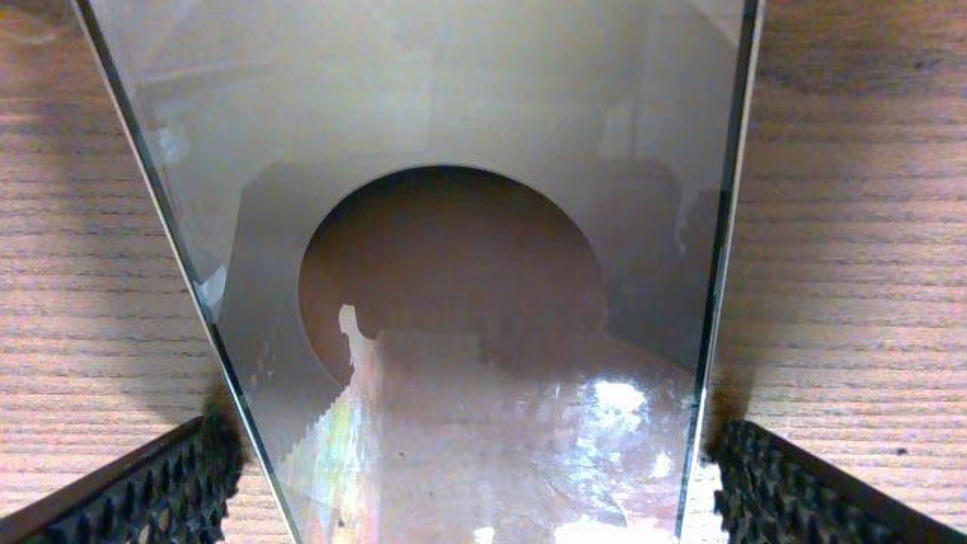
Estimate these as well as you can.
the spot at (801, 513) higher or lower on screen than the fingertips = Lower
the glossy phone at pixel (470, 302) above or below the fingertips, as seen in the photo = Above
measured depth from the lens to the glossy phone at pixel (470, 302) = 8 centimetres
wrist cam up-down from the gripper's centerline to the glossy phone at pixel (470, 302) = Up: 3 centimetres
